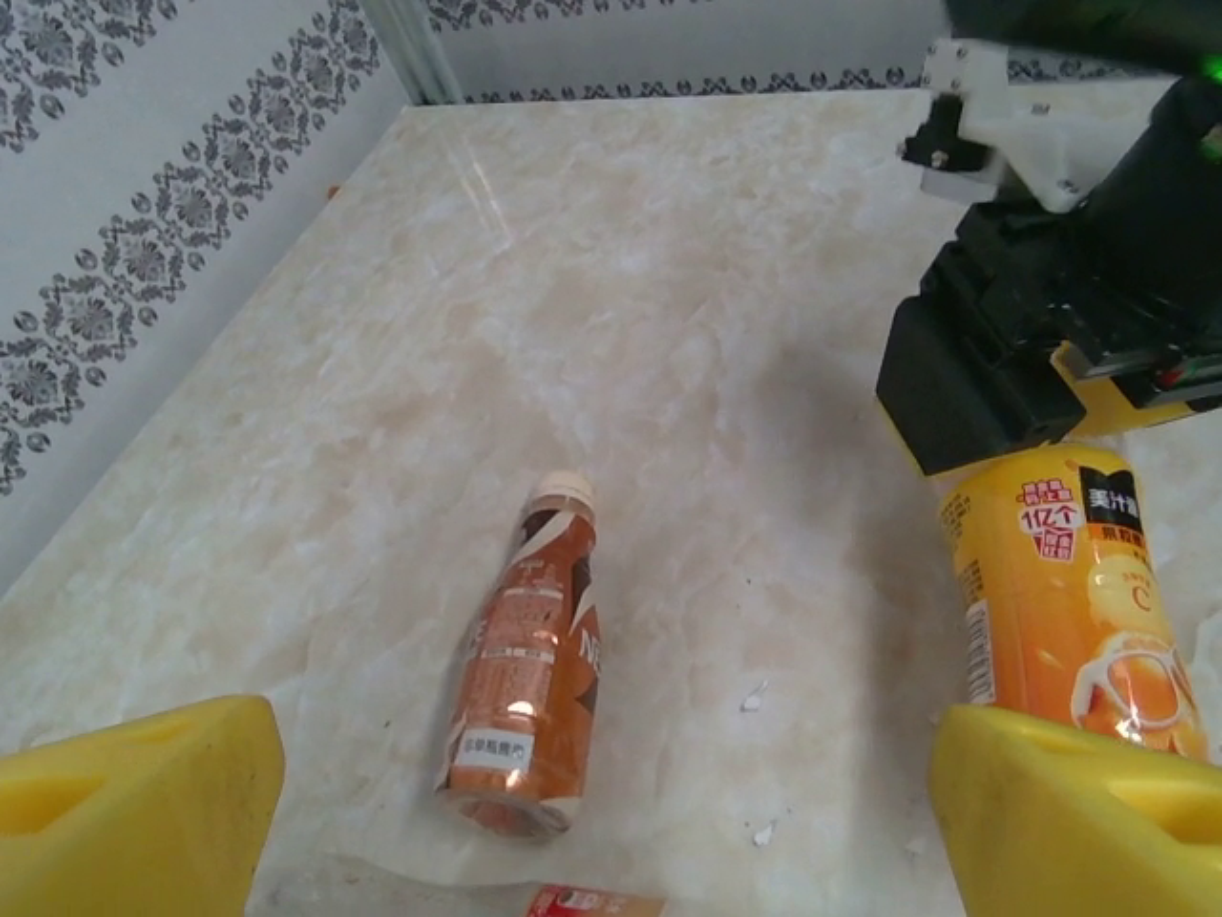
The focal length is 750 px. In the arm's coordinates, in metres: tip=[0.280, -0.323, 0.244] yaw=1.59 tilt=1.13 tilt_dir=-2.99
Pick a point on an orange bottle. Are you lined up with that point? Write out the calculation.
Orange bottle: pixel (1070, 595)
Going straight down, the gripper lands: below the picture
Gap right in the picture ≈ 0.105 m
Gap up in the picture ≈ 0.075 m
Picture right, in the arm's axes = (cos(yaw), sin(yaw)) = (cos(1.59), sin(1.59)) = (-0.019, 1.000)
Picture up, in the arm's axes = (-sin(yaw), cos(yaw)) = (-1.000, -0.019)
Move = gap right × picture right + gap up × picture up = 0.105 × (-0.019, 1.000) + 0.075 × (-1.000, -0.019) = (-0.077, 0.104) m
New position = tip + move = (0.280, -0.323) + (-0.077, 0.104) = (0.203, -0.219) m
Length of the move = √((-0.077)² + 0.104²) = 0.129 m
Lined up (within 0.02 m)? 0.129 ≥ 0.02, so no
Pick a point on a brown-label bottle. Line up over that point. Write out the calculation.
Brown-label bottle: pixel (526, 669)
Going straight down, the gripper lands: below the picture
Gap right in the picture ≈ -0.078 m
Gap up in the picture ≈ 0.086 m
Picture right, in the arm's axes = (cos(yaw), sin(yaw)) = (cos(1.59), sin(1.59)) = (-0.019, 1.000)
Picture up, in the arm's axes = (-sin(yaw), cos(yaw)) = (-1.000, -0.019)
Move = gap right × picture right + gap up × picture up = -0.078 × (-0.019, 1.000) + 0.086 × (-1.000, -0.019) = (-0.085, -0.080) m
New position = tip + move = (0.280, -0.323) + (-0.085, -0.080) = (0.195, -0.403) m
Length of the move = √((-0.085)² + (-0.080)²) = 0.117 m
Lined up before moving (within 0.02 m)? 0.117 ≥ 0.02, so no
